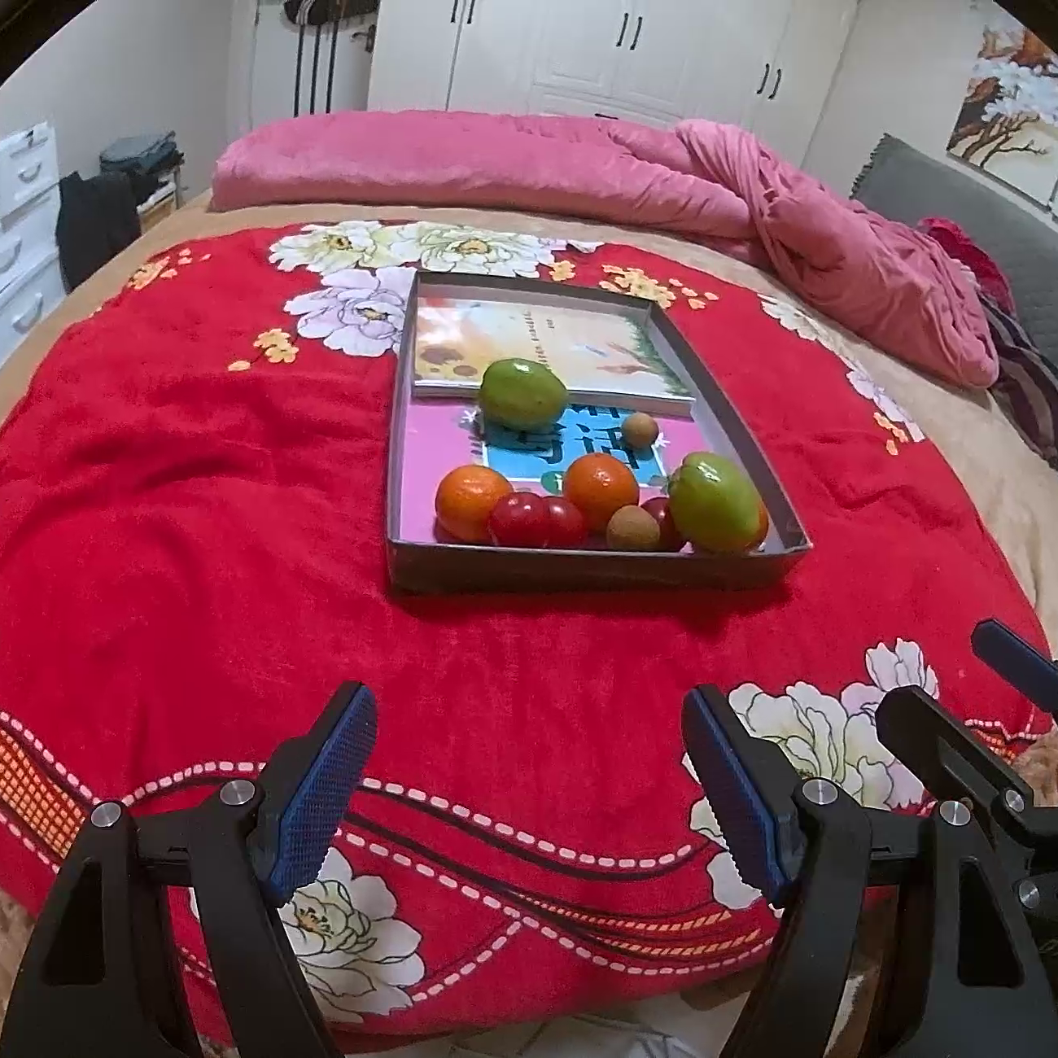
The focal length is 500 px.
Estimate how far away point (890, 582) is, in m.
0.29
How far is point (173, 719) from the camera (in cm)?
16.5
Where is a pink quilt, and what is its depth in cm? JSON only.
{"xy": [705, 181], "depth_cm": 66.8}
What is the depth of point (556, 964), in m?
0.15
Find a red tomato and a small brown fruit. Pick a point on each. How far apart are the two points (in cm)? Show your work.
Red tomato: at (519, 519), depth ~ 21.5 cm
Small brown fruit: at (632, 531), depth ~ 22.7 cm
Gap across the image ~ 5.1 cm
Depth gap = 22.7 - 21.5 = 1.2 cm
Total distance = sqrt(gap across the image**2 + depth gap**2) = sqrt(5.1**2 + 1.2**2) = 5.2 cm
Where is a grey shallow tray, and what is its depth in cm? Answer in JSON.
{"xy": [420, 567], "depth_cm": 21.5}
